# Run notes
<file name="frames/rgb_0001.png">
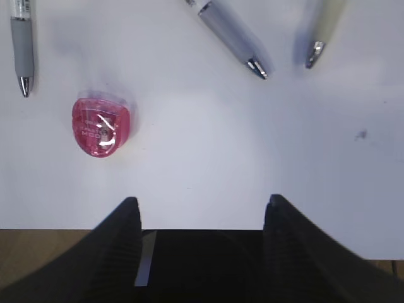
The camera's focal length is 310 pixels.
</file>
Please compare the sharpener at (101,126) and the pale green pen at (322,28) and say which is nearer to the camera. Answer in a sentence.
The pale green pen is closer to the camera.
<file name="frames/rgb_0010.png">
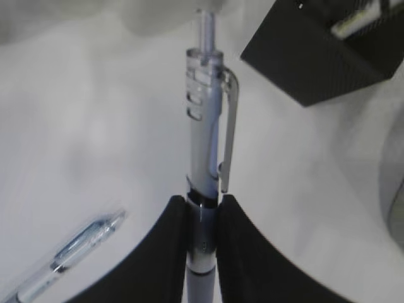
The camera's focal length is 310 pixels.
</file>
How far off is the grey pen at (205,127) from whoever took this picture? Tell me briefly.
Maybe 9.6 cm.
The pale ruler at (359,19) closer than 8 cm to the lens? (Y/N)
N
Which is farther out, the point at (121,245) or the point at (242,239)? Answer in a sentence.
The point at (121,245) is the more distant one.
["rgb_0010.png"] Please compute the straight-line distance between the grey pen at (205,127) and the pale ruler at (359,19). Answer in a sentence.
It comes to 15.2 cm.
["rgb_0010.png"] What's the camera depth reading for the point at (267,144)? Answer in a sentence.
The point at (267,144) sits about 26.7 cm away.
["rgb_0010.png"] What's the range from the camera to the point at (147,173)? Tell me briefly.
Maybe 25.8 cm.
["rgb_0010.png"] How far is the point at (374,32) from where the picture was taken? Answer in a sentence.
The camera is 20.2 cm from the point at (374,32).
